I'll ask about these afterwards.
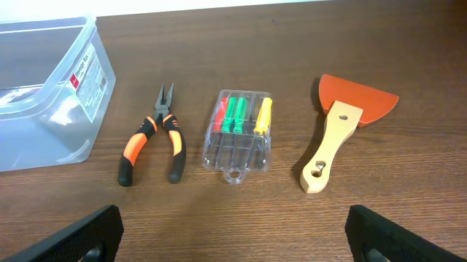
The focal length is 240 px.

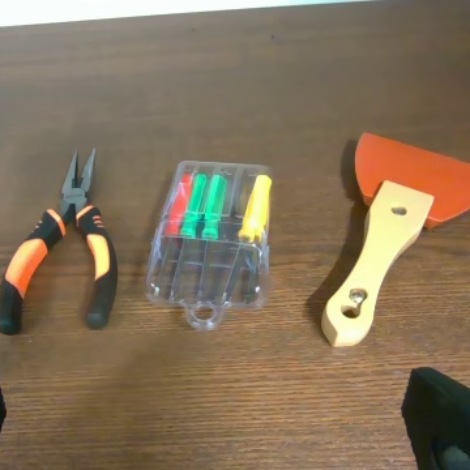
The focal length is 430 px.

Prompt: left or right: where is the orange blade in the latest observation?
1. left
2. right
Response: 2. right

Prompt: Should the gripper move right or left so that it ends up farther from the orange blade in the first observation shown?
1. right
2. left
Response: 2. left

